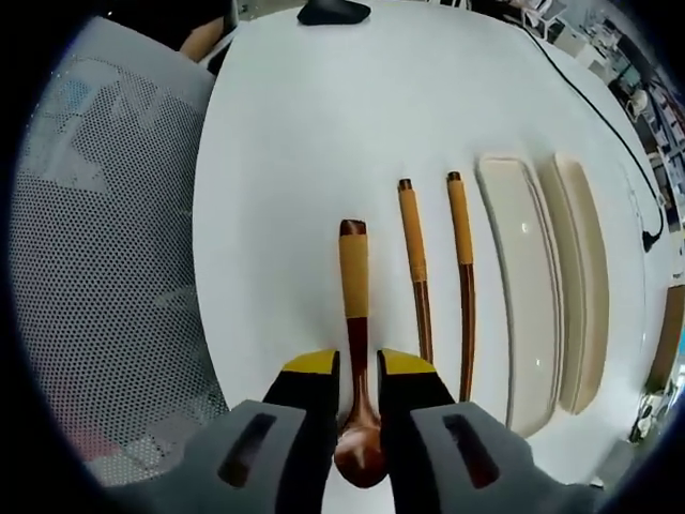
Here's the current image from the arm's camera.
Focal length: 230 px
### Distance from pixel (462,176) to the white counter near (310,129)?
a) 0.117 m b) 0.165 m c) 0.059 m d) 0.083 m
a)

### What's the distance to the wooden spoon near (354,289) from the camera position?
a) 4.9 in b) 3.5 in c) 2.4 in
a)

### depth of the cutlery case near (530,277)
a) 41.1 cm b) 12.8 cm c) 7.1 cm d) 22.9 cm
b)

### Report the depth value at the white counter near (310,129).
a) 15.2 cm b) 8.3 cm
a)

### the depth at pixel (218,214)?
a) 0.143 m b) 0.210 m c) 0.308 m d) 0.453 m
a)

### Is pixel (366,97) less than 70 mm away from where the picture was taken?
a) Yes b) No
b)

